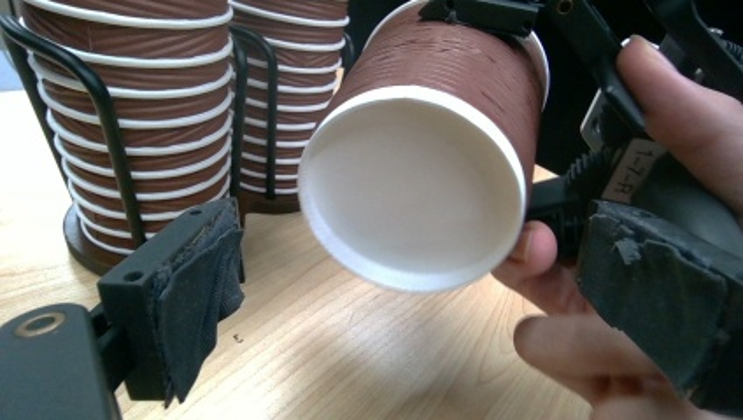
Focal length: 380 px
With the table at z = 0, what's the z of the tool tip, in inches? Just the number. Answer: 4.7
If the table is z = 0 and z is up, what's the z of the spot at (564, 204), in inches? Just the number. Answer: 4.6
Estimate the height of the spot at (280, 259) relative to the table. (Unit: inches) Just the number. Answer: 0.0
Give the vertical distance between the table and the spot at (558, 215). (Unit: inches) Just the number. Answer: 4.4
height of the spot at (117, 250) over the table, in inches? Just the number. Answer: 0.6
